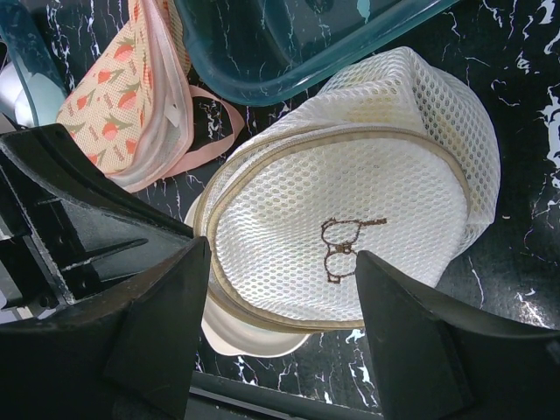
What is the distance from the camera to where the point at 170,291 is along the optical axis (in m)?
0.099

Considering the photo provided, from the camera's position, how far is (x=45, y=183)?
6.86 inches

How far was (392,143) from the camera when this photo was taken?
15.9 cm

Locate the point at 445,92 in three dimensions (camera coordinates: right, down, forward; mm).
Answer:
(91, -68, 190)

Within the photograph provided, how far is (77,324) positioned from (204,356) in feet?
1.396

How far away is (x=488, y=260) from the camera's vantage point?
0.246m

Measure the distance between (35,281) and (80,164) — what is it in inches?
2.77

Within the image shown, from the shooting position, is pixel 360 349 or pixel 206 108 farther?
pixel 206 108

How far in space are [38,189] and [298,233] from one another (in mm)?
140

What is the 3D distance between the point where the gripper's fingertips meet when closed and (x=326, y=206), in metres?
0.040

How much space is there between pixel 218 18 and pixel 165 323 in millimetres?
344

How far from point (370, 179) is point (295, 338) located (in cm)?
21.8

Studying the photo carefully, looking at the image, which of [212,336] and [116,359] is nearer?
[116,359]

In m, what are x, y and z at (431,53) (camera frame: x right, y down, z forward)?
(0.108, -0.116, 0.246)

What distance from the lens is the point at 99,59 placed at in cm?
43.5

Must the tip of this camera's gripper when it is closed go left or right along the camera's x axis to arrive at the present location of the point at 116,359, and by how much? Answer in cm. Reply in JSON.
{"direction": "left", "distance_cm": 3.2}

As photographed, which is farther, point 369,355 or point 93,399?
point 369,355

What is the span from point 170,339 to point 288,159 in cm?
9.3

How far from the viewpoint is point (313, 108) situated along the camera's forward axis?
7.04 inches

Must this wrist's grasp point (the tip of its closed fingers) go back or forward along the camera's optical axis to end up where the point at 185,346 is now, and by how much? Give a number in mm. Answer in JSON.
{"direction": "back", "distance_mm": 31}

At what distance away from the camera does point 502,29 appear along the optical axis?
22.2 cm

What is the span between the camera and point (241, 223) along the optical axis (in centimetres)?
17.1

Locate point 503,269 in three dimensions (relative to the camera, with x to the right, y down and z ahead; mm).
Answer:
(157, 39, 242)

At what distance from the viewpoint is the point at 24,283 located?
0.595ft

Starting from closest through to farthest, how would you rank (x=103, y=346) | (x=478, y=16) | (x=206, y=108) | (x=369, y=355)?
1. (x=103, y=346)
2. (x=478, y=16)
3. (x=369, y=355)
4. (x=206, y=108)

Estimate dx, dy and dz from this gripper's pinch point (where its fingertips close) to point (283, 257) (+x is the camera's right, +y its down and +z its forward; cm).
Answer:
(0.2, 0.4, 3.2)

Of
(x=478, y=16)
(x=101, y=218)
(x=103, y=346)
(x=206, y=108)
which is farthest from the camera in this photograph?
(x=206, y=108)
